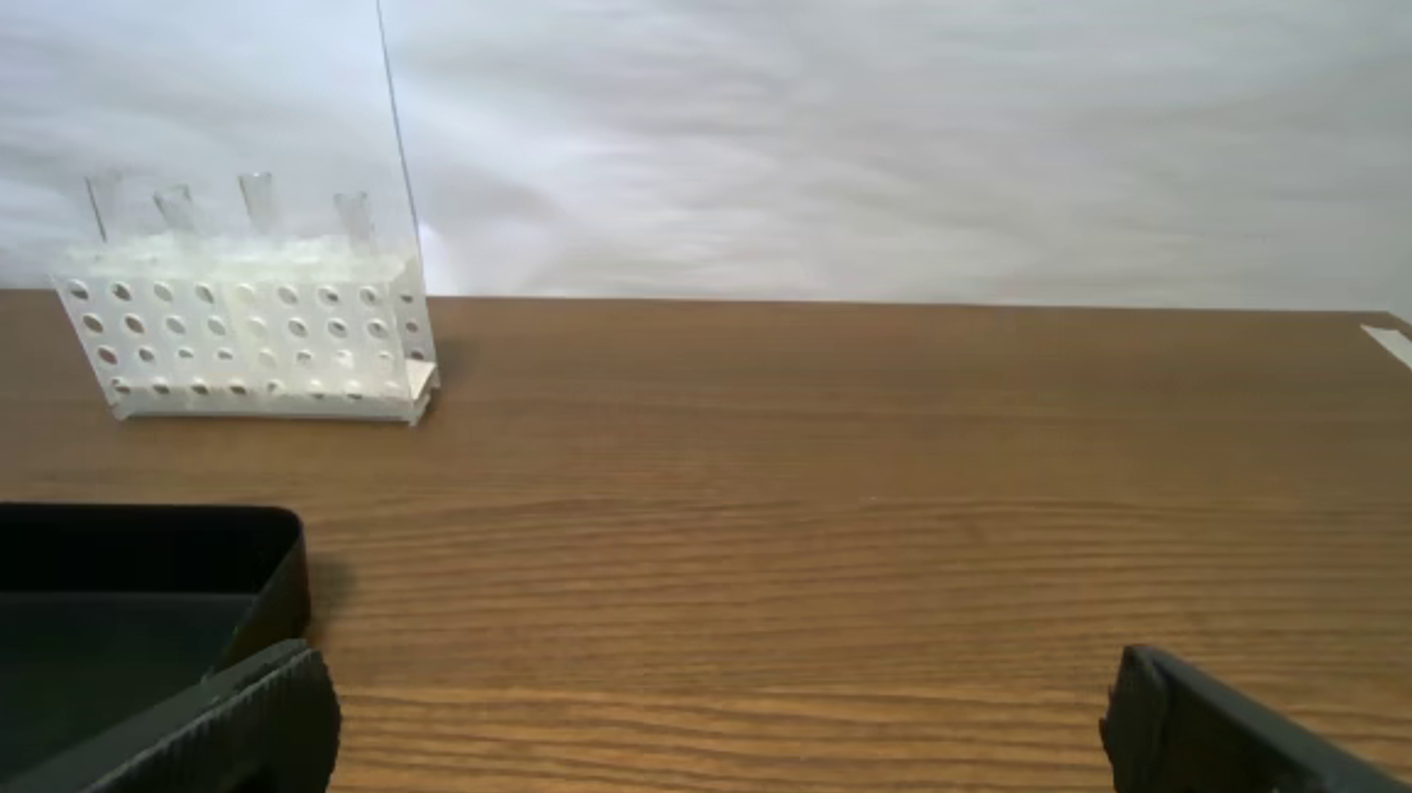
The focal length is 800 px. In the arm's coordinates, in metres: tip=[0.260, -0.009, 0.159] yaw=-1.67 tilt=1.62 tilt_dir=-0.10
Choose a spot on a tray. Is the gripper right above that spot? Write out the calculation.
Tray: at (86, 637)
Going straight down, the gripper lands: below the picture
Gap right in the picture: about -0.262 m
Gap up in the picture: about 0.145 m
Picture right, in the arm's axes = (cos(yaw), sin(yaw)) = (cos(-1.67), sin(-1.67)) = (-0.099, -0.995)
Picture up, in the arm's axes = (-sin(yaw), cos(yaw)) = (0.995, -0.099)
Move = gap right * picture right + gap up * picture up = -0.262 * (-0.099, -0.995) + 0.145 * (0.995, -0.099) = (0.170, 0.246) m
New position = tip + move = (0.260, -0.009) + (0.170, 0.246) = (0.430, 0.237) m
Length of the move = sqrt(0.170^2 + 0.246^2) = 0.299 m
Lined up (within 0.02 m)? 0.299 >= 0.02, so no
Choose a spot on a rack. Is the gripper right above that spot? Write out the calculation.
Rack: at (250, 336)
Going straight down, the gripper lands: below the picture
Gap right in the picture: about -0.280 m
Gap up in the picture: about 0.320 m
Picture right, in the arm's axes = (cos(yaw), sin(yaw)) = (cos(-1.67), sin(-1.67)) = (-0.099, -0.995)
Picture up, in the arm's axes = (-sin(yaw), cos(yaw)) = (0.995, -0.099)
Move = gap right * picture right + gap up * picture up = -0.280 * (-0.099, -0.995) + 0.320 * (0.995, -0.099) = (0.346, 0.247) m
New position = tip + move = (0.260, -0.009) + (0.346, 0.247) = (0.606, 0.238) m
Length of the move = sqrt(0.346^2 + 0.247^2) = 0.425 m
Lined up (within 0.02 m)? 0.425 >= 0.02, so no
